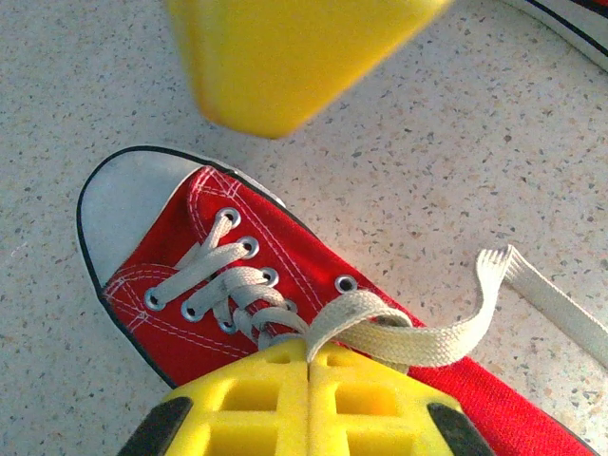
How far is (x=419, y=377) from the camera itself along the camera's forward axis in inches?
4.33

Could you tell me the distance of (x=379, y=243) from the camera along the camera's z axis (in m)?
0.176

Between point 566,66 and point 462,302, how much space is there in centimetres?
13.6

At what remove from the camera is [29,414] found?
0.178m

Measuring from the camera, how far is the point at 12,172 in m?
0.233

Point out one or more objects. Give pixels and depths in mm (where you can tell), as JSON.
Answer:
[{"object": "eyelets", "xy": [249, 249], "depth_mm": 145}, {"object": "white lace", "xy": [418, 337]}]

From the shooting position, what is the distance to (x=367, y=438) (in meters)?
0.059

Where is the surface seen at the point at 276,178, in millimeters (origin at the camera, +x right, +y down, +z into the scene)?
(-14, -26, 197)

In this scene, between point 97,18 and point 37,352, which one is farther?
point 97,18

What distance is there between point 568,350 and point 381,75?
0.161m

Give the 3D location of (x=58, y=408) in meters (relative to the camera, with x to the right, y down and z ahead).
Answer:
(-0.119, 0.087, 0.177)

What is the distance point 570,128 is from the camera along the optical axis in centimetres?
17.8

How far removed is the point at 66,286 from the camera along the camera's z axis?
198 mm

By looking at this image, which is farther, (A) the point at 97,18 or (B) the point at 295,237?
(A) the point at 97,18

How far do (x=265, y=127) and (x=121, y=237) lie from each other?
113mm

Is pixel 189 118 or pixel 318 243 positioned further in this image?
pixel 189 118

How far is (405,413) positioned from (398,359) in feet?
0.092

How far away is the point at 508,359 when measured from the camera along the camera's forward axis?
15.0cm
